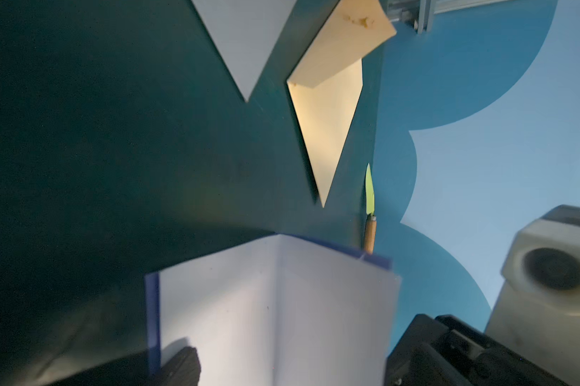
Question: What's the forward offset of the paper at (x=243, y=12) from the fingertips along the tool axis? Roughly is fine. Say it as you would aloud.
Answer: six centimetres

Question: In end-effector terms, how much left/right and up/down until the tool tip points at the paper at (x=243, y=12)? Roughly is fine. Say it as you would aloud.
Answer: left three centimetres and up eleven centimetres

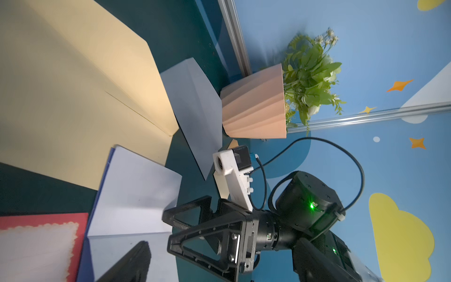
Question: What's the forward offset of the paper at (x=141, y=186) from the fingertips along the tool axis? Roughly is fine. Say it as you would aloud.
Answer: ten centimetres

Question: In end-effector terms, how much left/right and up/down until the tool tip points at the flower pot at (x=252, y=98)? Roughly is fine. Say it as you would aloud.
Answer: right eight centimetres and up two centimetres

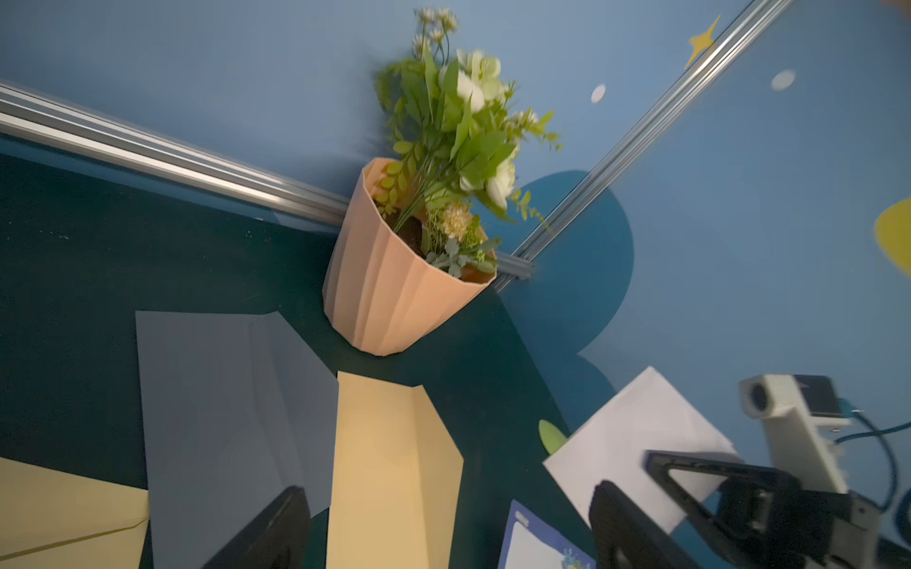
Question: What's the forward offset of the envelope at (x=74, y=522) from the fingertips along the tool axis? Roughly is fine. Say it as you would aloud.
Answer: six centimetres

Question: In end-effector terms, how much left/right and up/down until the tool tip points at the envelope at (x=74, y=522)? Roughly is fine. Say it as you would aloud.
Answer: left twenty-four centimetres and down twelve centimetres

